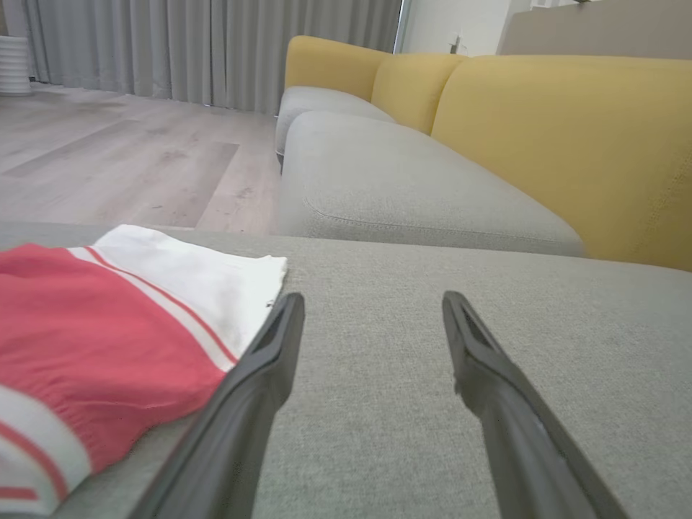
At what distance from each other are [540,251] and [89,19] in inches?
148.96

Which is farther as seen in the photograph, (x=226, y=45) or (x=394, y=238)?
(x=226, y=45)

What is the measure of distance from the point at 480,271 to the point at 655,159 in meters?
0.51

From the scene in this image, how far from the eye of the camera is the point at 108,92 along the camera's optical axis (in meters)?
3.02

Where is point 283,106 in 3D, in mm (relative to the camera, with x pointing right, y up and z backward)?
(-313, 776, -1840)

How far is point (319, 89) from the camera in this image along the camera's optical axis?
2326 mm

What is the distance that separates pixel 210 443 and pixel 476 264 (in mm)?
330

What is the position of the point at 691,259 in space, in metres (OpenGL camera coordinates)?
(0.662, 0.001, -0.612)

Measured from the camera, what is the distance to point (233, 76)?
126.46 inches

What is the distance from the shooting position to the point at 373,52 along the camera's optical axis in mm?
2525

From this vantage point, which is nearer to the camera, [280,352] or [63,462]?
[280,352]

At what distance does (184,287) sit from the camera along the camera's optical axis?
0.21 metres

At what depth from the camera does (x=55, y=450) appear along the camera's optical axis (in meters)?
0.12

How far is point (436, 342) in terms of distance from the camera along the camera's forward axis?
0.728 ft

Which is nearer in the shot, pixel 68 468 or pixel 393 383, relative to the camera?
pixel 68 468

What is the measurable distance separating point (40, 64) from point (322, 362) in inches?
158.98

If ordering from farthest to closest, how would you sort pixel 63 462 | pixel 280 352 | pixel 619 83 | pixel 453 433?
pixel 619 83 → pixel 453 433 → pixel 63 462 → pixel 280 352

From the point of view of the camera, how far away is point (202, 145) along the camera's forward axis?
2.03 m

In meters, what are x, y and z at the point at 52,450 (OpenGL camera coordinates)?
(-0.097, -0.063, -0.115)

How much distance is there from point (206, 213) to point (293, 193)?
0.75 m

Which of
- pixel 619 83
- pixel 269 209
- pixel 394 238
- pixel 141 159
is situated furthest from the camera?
pixel 141 159

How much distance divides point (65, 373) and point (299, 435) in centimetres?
9.3

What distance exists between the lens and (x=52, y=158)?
1.51 m
